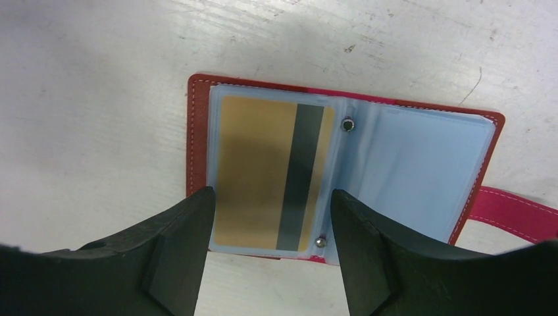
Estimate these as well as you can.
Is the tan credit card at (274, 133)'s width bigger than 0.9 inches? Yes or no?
yes
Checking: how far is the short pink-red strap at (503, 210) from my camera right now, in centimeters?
16.3 centimeters
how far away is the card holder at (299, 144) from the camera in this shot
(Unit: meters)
0.144 meters
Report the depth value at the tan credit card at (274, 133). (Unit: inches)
5.6 inches
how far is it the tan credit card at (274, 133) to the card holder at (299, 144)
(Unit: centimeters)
1.4 centimeters
